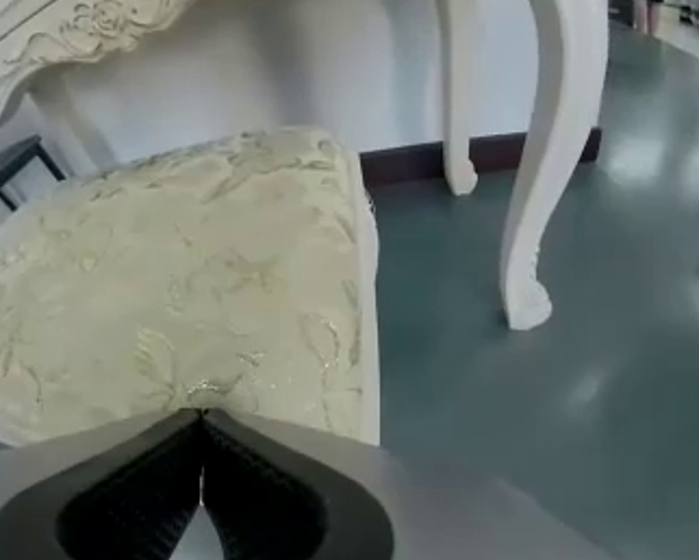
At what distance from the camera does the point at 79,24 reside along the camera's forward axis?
0.657 feet

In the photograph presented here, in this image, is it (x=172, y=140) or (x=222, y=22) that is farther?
(x=172, y=140)

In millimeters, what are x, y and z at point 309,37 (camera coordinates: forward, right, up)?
(606, -48, 512)

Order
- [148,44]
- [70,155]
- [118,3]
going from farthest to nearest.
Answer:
[70,155] > [148,44] > [118,3]

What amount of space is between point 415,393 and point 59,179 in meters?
1.069

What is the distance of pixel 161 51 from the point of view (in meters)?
0.550

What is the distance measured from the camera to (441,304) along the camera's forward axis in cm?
67.9

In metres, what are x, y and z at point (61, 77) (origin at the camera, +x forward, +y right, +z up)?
(0.499, -0.664, 0.511)

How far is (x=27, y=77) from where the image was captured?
22.0 cm

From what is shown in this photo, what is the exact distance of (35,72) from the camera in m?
0.223

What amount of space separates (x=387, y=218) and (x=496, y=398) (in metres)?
0.457

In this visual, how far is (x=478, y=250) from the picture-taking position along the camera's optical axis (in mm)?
744

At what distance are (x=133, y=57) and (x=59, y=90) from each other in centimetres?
21.7

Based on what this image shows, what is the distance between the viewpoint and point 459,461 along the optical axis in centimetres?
51.3

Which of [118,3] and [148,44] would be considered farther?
[148,44]

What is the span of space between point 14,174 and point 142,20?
714 millimetres

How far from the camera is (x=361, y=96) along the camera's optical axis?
725 mm

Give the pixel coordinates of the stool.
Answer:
[174,287]
